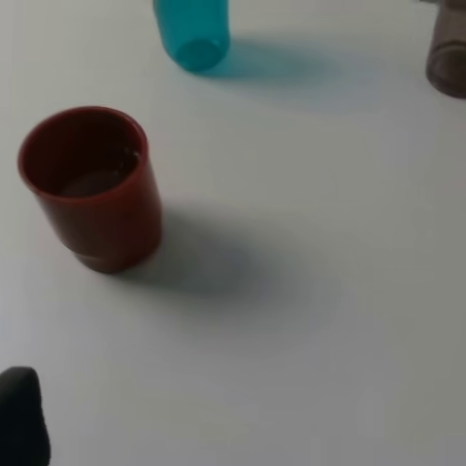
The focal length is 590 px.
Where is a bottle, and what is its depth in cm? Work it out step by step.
Position in the image: (193, 26)
Edge pixels: (160, 35), (229, 35)
Apparent size = 229 - 160 = 69 px
Actual size ≈ 6.1 cm
Distance = focal length · actual size / apparent size = 590 · 6.1 / 69 = 52.2 cm
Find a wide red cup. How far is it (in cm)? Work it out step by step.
Position in the image: (83, 160)
Edge pixels: (57, 113), (146, 256)
Apparent size = √((146 - 57)² + (256 - 113)²) = 168 px
Actual size ≈ 11.1 cm
Distance = focal length · actual size / apparent size = 590 · 11.1 / 168 = 39.0 cm
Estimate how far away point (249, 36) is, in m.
0.574
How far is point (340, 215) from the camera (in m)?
0.448
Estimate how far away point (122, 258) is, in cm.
40.4
